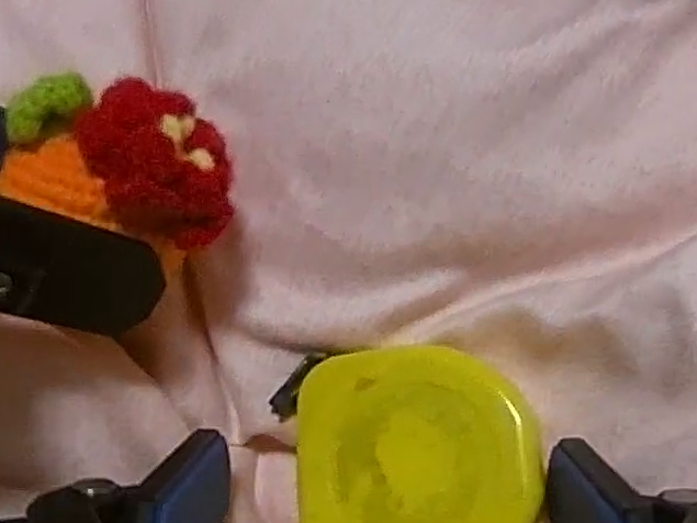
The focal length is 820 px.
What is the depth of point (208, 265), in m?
0.18
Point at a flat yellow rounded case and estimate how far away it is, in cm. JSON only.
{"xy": [416, 476], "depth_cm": 13.1}
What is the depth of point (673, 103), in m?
0.17
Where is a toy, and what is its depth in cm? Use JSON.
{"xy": [152, 169], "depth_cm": 15.1}
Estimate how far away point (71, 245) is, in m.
0.13
